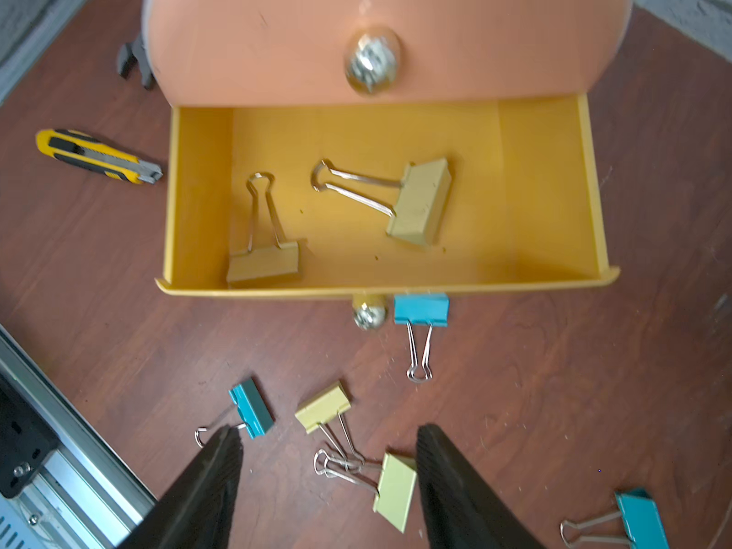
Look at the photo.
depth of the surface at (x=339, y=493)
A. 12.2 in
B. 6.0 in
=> A
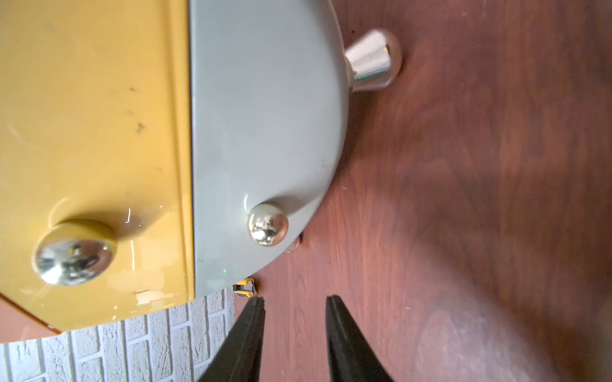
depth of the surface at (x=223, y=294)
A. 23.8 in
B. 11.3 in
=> A
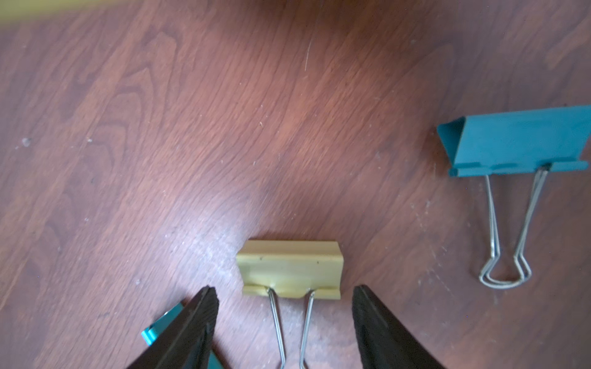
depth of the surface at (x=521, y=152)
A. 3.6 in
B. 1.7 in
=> A
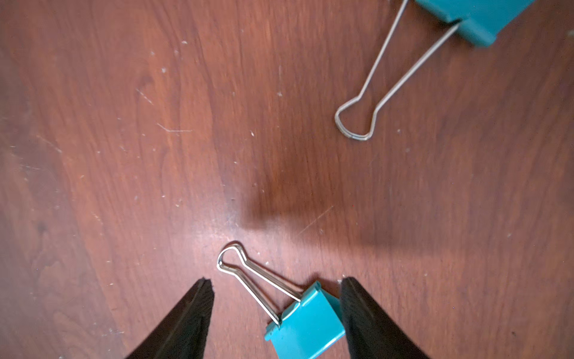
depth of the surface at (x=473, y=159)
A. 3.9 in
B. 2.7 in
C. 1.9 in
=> A
